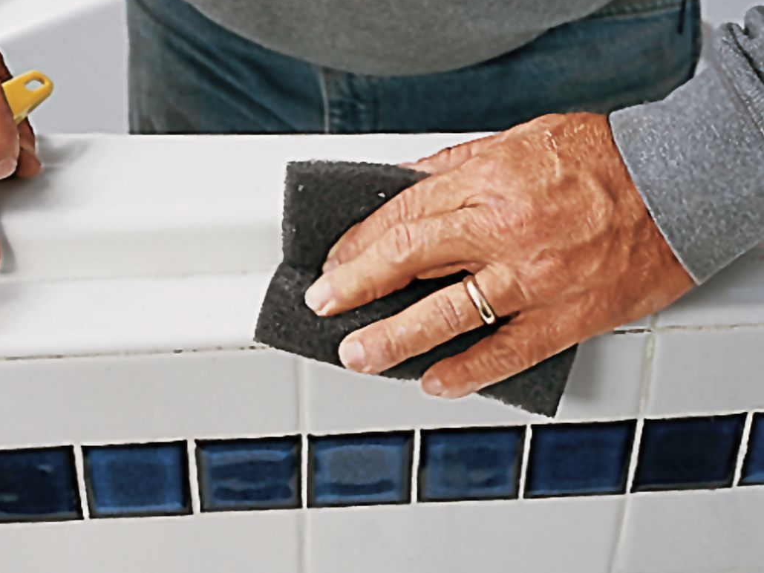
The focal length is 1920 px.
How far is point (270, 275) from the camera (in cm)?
87.7
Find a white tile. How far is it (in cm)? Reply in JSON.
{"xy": [126, 396], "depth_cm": 87.1}
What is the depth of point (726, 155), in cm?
82.7
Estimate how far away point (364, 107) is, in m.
1.140
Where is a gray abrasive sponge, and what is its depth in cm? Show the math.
Pixel: (308, 252)
Endpoints: (286, 214), (554, 414)
Span in pixels = sqrt((554 - 286)**2 + (414 - 214)**2) = 334 px
True span ~ 14.7 cm
Distance = focal length * true span / span in pixels = 1920 * 14.7 / 334 = 84.5 cm
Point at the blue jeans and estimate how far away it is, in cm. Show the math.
Pixel: (446, 102)
Endpoints: (130, 89), (699, 47)
Span in pixels = sqrt((699 - 130)**2 + (89 - 47)**2) = 571 px
True span ~ 34.1 cm
Distance = focal length * true span / span in pixels = 1920 * 34.1 / 571 = 114.7 cm
